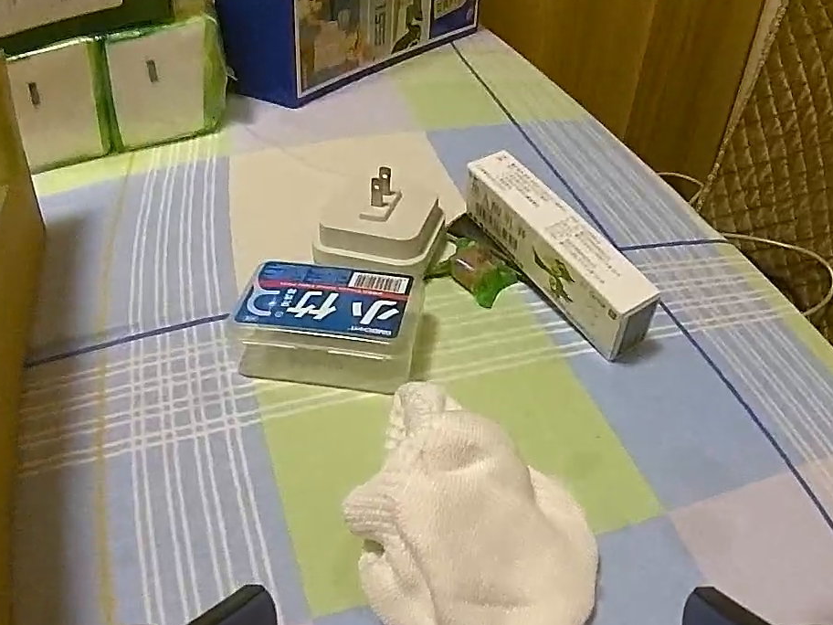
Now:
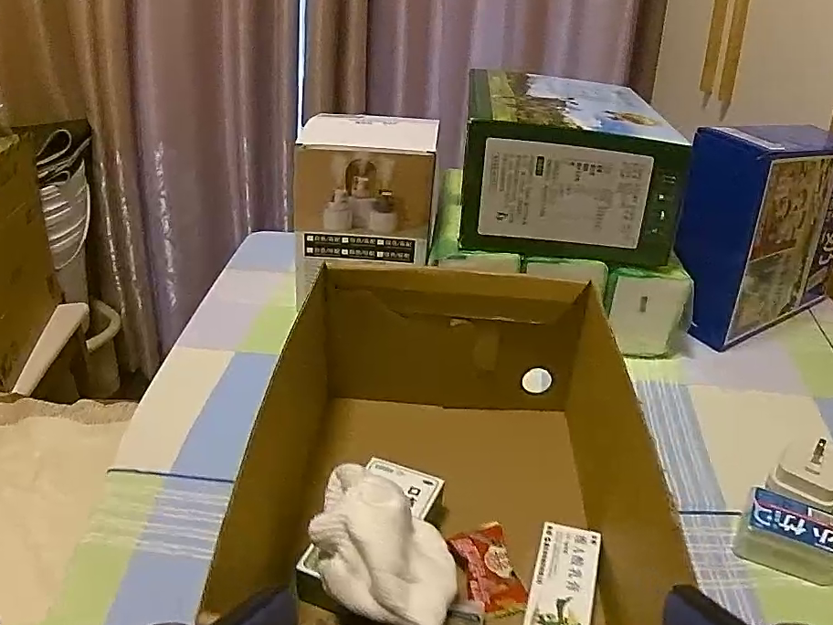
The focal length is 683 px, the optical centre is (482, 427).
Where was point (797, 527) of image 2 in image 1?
[322, 307]
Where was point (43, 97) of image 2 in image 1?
out of view
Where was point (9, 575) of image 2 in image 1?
out of view
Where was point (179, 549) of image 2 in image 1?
out of view
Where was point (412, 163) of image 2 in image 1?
out of view
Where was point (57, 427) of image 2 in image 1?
out of view
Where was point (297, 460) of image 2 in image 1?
out of view
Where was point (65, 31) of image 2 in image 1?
out of view
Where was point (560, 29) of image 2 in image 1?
out of view
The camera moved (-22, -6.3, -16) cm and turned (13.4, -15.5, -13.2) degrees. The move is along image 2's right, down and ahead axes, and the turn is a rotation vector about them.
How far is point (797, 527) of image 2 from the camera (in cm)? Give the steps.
Match in image 1: (322, 307)
Lens distortion: too large to triangulate
Depth by eye ≈ 47.0 cm
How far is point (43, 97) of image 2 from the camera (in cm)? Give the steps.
Match in image 1: out of view, so can't triangulate
Depth by eye ≈ 135.5 cm
